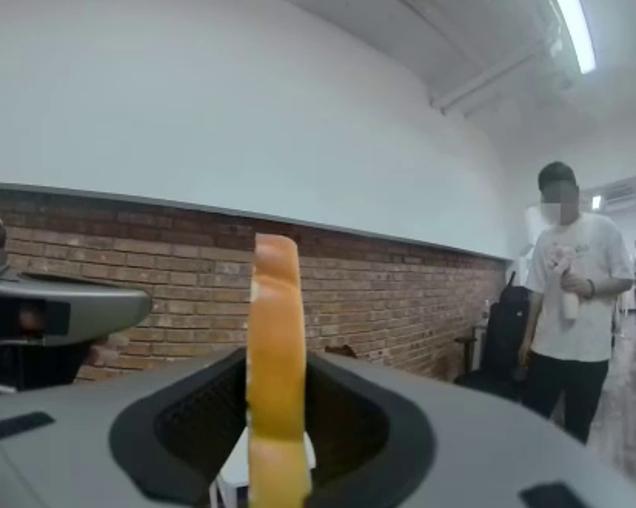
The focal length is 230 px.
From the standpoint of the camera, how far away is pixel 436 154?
1723mm

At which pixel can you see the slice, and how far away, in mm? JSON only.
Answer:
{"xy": [274, 402], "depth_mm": 81}

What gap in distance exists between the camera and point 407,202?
1.400 meters

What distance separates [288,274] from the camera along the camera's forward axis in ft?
0.342

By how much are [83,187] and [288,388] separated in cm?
94.0

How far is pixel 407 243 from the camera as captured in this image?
1558 mm

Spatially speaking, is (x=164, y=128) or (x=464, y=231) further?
(x=464, y=231)

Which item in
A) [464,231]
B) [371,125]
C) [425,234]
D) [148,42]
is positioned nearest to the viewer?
[148,42]

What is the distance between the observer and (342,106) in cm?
121.5

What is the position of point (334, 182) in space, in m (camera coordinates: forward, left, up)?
(1.106, -0.087, 0.348)

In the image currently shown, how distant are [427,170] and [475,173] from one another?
1014mm

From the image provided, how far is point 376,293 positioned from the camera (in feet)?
4.457

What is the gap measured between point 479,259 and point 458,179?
895mm

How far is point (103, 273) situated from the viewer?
2.144 feet

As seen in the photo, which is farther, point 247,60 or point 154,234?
point 247,60

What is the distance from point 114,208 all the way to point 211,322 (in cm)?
60.4

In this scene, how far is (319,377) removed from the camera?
0.089m

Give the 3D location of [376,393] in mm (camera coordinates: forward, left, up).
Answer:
(71, -20, -46)
